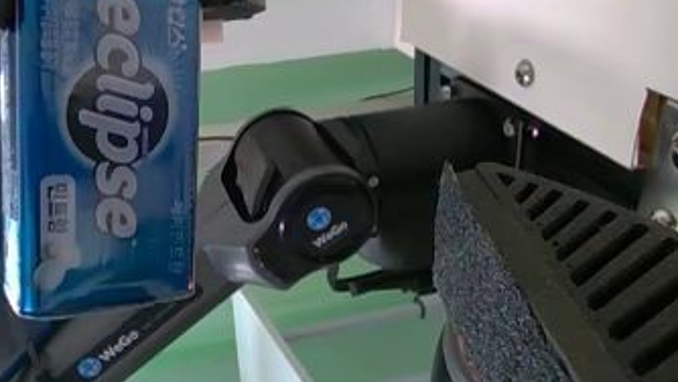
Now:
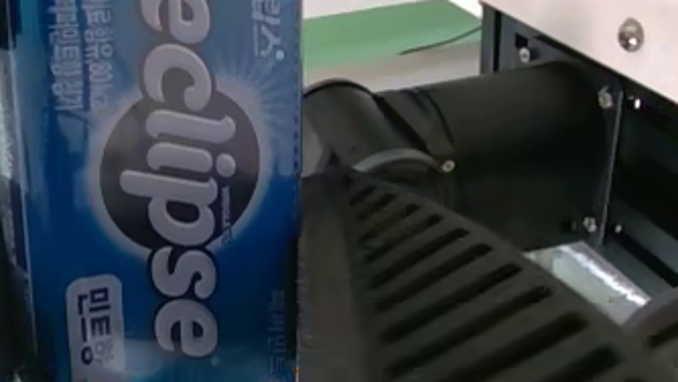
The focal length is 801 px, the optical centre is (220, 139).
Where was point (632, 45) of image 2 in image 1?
[526, 81]
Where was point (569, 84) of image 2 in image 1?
[480, 115]
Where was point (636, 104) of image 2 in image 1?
[534, 133]
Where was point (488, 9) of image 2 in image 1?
[419, 52]
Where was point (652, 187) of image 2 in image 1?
hidden
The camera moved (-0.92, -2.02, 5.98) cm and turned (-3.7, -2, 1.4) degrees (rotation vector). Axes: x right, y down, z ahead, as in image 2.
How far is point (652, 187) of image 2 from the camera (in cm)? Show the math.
In image 1: hidden, so can't triangulate
Depth by eye ~ 38.5 cm
